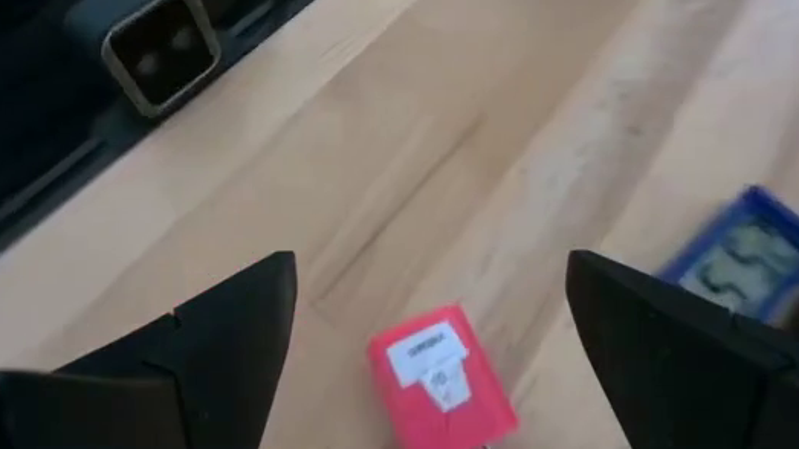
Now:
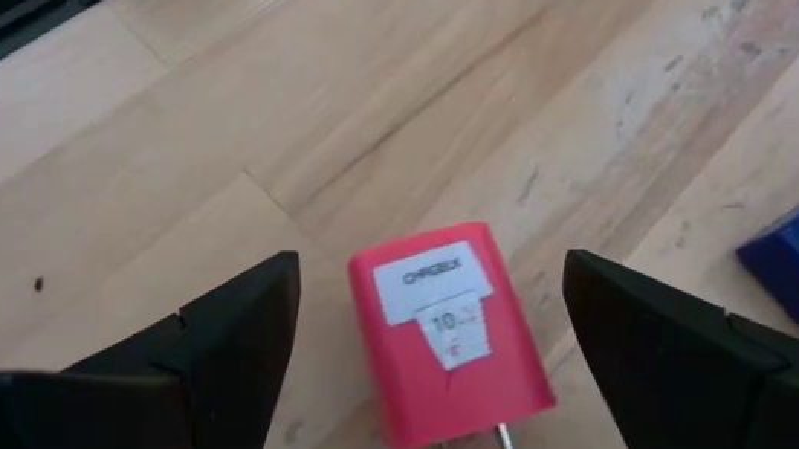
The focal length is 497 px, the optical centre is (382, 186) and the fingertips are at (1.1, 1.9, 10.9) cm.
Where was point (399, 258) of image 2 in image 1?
[403, 339]
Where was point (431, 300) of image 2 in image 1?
[428, 366]
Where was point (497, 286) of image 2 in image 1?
[470, 348]
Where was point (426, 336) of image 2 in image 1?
[428, 392]
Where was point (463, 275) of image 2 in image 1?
[447, 345]
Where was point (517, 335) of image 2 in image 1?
[487, 380]
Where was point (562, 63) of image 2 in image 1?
[499, 160]
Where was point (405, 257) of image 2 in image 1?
[407, 337]
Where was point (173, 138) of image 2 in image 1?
[210, 257]
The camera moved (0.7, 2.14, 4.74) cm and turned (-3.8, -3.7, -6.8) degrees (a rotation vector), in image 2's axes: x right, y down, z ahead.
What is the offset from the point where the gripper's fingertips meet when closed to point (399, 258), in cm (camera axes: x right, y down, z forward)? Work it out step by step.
In image 1: (403, 339)
Lens distortion: small
Corrected for the turn = (403, 339) rotated by (3.8, 3.7, 6.8) degrees = (418, 307)
Parallax in y = 307 − 258 = 49 px
Pixels from centre = 307 − 186 = 121 px
Depth = (focal length × move down − pixels from centre × move ahead) / parallax = (497 × 2.14 − 121 × 4.74) / 49 = (1063.58 − 573.54) / 49 = 490.04 / 49 = 10.0 cm
Right of the camera = (x − centre x) × depth / focal length = (399 − 382) × 10.0 / 497 = 0.3 cm
Down from the camera = (y − centre y) × depth / focal length = (258 − 186) × 10.0 / 497 = 1.4 cm
From the fingertips = (right, down, depth) − fingertips = (0.3, 1.4, 10.0) − (1.1, 1.9, 10.9) = (-0.8, -0.5, -0.9) cm
Between the fingers? yes
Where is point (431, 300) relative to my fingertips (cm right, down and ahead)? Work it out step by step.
In image 1: (428, 366)
Lens distortion: small
Corrected for the turn = (428, 366) rotated by (3.8, 3.7, 6.8) degrees = (440, 337)
Parallax in y = 337 − 300 = 37 px
Pixels from centre = 337 − 186 = 151 px
Depth = (focal length × move down − pixels from centre × move ahead) / parallax = (497 × 2.14 − 151 × 4.74) / 37 = (1063.58 − 715.74) / 37 = 347.84 / 37 = 9.4 cm
Right of the camera = (x − centre x) × depth / focal length = (431 − 382) × 9.4 / 497 = 0.9 cm
Down from the camera = (y − centre y) × depth / focal length = (300 − 186) × 9.4 / 497 = 2.2 cm
From the fingertips = (right, down, depth) − fingertips = (0.9, 2.2, 9.4) − (1.1, 1.9, 10.9) = (-0.2, 0.3, -1.5) cm
Between the fingers? yes
